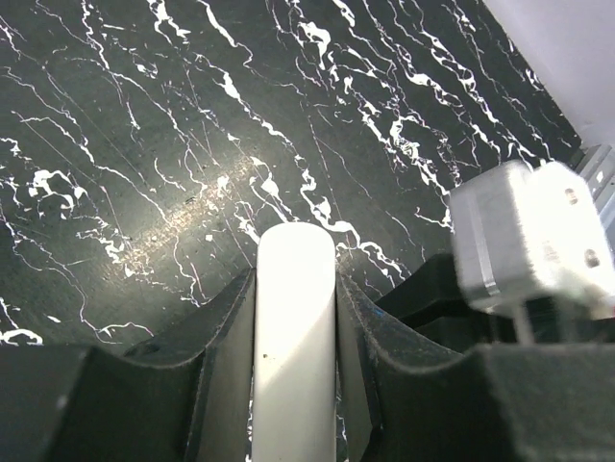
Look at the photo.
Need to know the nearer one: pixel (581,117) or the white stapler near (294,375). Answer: white stapler near (294,375)
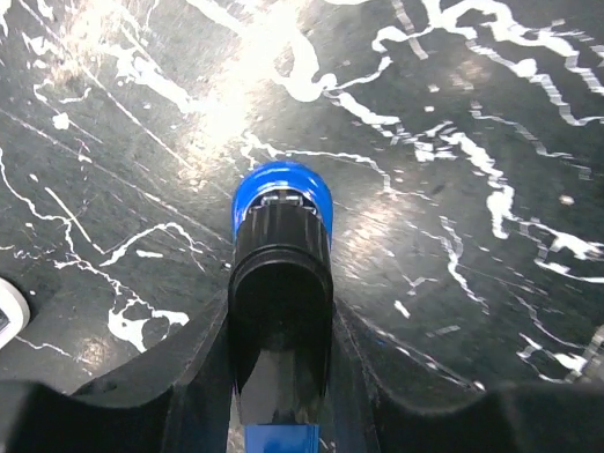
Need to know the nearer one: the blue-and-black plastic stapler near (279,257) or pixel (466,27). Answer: blue-and-black plastic stapler near (279,257)
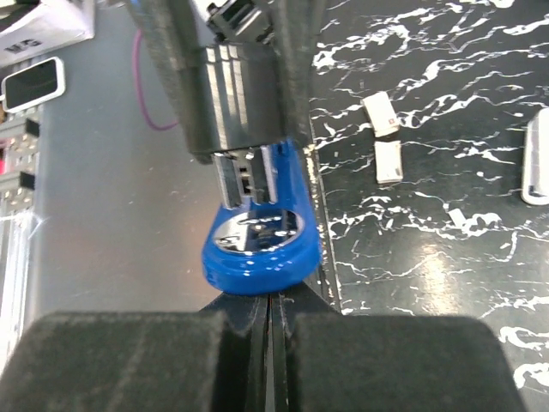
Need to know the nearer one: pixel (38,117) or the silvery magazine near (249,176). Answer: silvery magazine near (249,176)
